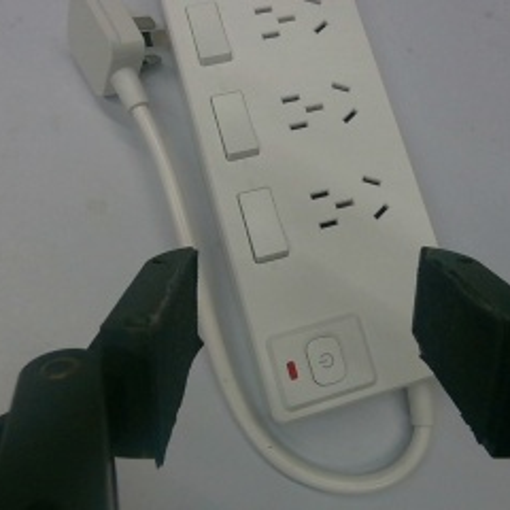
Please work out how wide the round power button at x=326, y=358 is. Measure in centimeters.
1.3 cm
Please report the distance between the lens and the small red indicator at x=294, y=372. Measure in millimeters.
176 mm
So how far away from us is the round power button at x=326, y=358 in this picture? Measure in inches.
7.0 in
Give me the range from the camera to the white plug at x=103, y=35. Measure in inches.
7.3 in
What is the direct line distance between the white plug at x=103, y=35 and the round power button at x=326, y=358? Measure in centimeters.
15.6 cm
